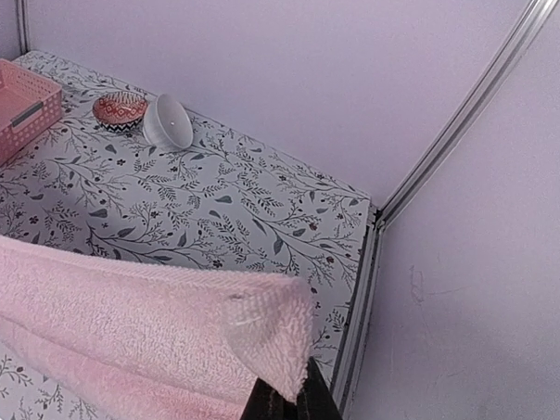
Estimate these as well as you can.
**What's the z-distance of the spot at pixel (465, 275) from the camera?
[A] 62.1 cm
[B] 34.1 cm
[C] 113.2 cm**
[B] 34.1 cm

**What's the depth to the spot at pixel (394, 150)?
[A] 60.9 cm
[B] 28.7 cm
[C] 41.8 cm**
[A] 60.9 cm

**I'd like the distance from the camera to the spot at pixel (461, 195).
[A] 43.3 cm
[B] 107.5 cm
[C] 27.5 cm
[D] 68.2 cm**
[A] 43.3 cm

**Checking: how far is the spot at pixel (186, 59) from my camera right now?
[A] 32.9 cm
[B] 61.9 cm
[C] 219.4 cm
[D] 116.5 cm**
[B] 61.9 cm

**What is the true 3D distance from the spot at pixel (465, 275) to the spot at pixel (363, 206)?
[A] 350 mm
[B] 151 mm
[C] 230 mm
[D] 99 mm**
[A] 350 mm

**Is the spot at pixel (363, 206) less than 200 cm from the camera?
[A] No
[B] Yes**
[B] Yes

